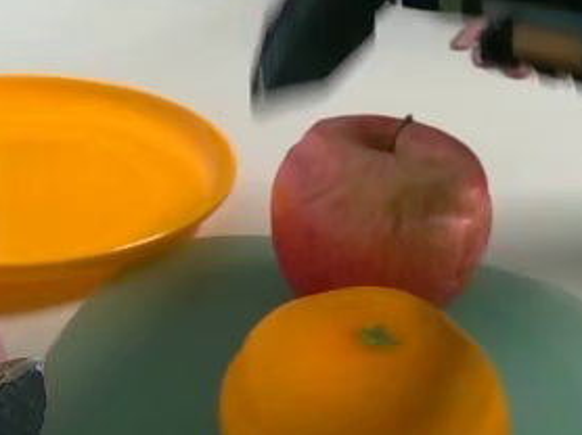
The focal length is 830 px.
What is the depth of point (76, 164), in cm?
40.6
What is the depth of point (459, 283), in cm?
28.3
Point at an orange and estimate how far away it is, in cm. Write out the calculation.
Pixel: (361, 423)
Opposite edges: (220, 423), (507, 423)
Apparent size = 507 - 220 = 287 px
Real size: about 7.1 cm
Depth = focal length * real size / apparent size = 830 * 7.1 / 287 = 20.5 cm
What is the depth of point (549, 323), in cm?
32.0
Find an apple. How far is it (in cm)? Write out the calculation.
Pixel: (384, 203)
Opposite edges: (270, 201), (490, 214)
Apparent size = sqrt((490 - 270)^2 + (214 - 201)^2) = 220 px
Real size: about 7.4 cm
Depth = focal length * real size / apparent size = 830 * 7.4 / 220 = 27.9 cm
